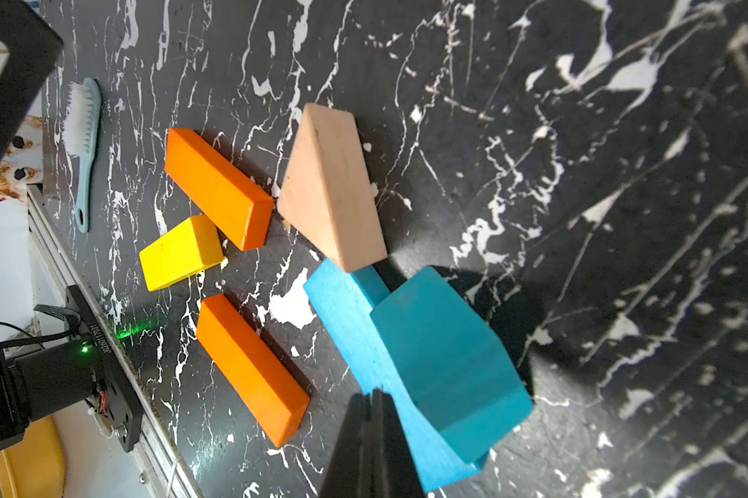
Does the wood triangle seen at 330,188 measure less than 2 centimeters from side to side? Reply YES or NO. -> NO.
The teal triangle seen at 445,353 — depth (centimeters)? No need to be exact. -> It's roughly 9 centimeters from the lens.
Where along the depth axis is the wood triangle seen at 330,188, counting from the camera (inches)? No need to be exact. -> The wood triangle seen at 330,188 sits about 4 inches away.
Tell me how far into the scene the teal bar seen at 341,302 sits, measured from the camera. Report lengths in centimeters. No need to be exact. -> I'd say 13 centimeters.
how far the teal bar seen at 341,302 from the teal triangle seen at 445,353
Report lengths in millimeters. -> Estimated: 52 millimeters.
